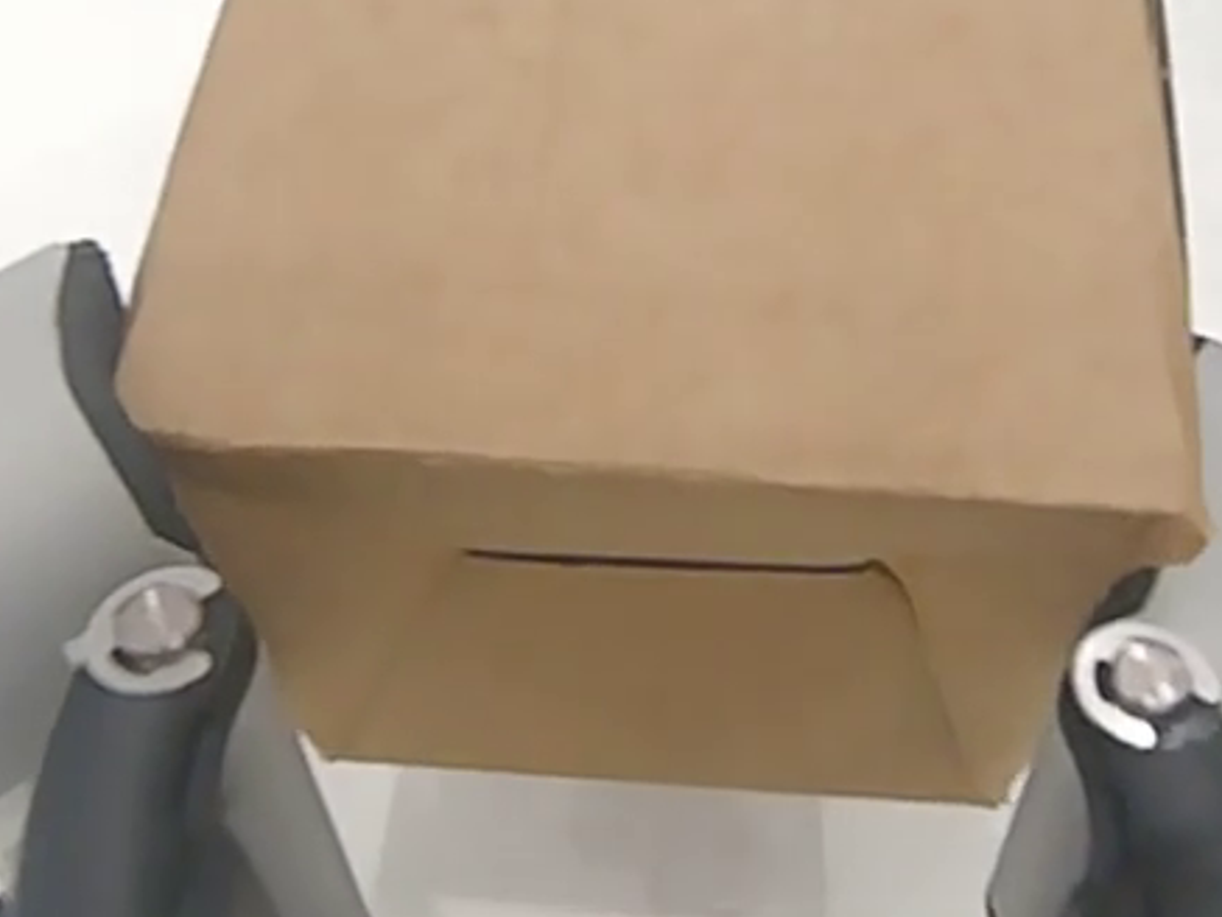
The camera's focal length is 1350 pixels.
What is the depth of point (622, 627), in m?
0.110
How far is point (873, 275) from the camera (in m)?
0.101
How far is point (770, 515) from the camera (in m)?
0.095
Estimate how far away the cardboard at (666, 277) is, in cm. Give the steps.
Real size ≈ 8.0 cm
Edges: (135, 296), (1180, 259)
Apparent size = √((1180 − 135)² + (296 − 259)²) = 1046 px
Depth = focal length × real size / apparent size = 1350 × 8.0 / 1046 = 10.3 cm
